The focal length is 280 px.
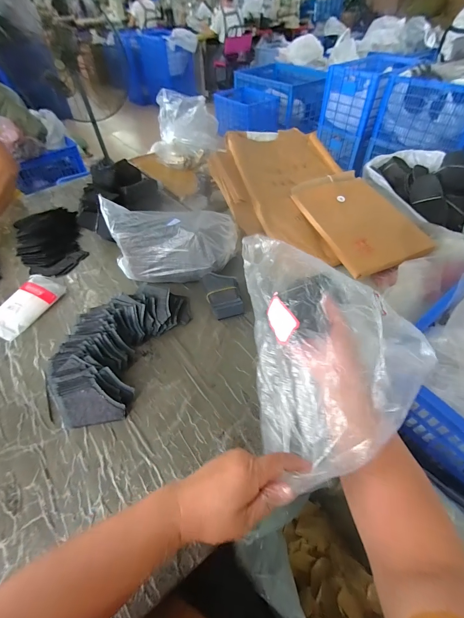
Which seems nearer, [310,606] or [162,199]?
[310,606]

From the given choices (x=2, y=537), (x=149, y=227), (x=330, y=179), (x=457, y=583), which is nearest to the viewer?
(x=457, y=583)

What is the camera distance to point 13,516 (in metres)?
0.417

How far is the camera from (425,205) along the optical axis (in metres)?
0.853

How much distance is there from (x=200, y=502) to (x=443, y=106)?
95.69 inches

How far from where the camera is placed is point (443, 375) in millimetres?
497

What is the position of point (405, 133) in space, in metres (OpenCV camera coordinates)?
(1.221, -1.231, 1.972)

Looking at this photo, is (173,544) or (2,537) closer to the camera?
(173,544)

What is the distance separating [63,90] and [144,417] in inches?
93.02

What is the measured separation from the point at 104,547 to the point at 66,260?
2.358ft

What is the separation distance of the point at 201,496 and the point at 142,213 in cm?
61.8

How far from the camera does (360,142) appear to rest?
85.37 inches

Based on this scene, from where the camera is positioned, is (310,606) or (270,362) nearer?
(270,362)

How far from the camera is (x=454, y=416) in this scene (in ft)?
1.505

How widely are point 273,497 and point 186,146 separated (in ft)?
3.729

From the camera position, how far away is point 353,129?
2156 millimetres

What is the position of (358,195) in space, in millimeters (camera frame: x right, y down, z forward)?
(372, -334, 823)

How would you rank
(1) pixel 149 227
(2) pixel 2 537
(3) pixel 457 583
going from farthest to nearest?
(1) pixel 149 227
(2) pixel 2 537
(3) pixel 457 583

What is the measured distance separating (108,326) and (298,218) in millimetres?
575

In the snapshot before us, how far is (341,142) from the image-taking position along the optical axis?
2350 millimetres

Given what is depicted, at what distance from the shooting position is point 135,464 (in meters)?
0.455

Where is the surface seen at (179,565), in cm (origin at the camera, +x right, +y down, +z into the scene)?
(-6.9, 33.9, 37.0)

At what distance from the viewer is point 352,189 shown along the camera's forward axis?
0.841m
